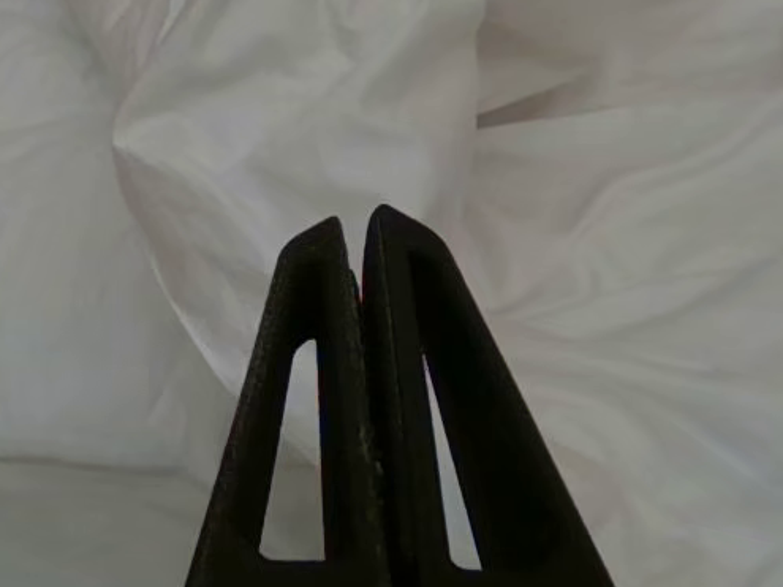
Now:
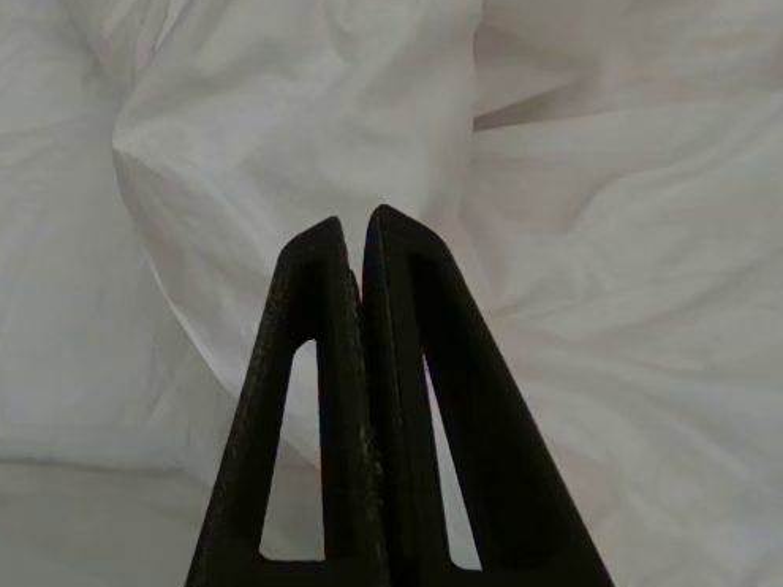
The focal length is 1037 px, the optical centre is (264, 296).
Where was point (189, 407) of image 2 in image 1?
[188, 406]
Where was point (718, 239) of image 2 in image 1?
[722, 238]
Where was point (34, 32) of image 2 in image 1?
[33, 27]
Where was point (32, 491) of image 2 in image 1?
[31, 489]
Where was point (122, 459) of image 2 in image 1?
[122, 458]
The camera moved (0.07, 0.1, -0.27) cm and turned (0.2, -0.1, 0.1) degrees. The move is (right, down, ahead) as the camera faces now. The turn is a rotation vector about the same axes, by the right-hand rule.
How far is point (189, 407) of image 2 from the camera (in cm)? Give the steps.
Match in image 1: (188, 406)
Lens distortion: small
Corrected for the turn = (188, 406) rotated by (-0.2, 0.1, -0.1) degrees = (190, 410)
Parallax in y = 410 − 407 = 3 px, too small to triangulate
Depth ≈ 45.2 cm
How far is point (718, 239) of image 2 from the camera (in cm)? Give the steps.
Match in image 1: (722, 238)
Lens distortion: small
Corrected for the turn = (722, 238) rotated by (-0.2, 0.1, -0.1) degrees = (724, 241)
Parallax in x = 724 − 718 = 6 px, too small to triangulate
Depth ≈ 43.5 cm
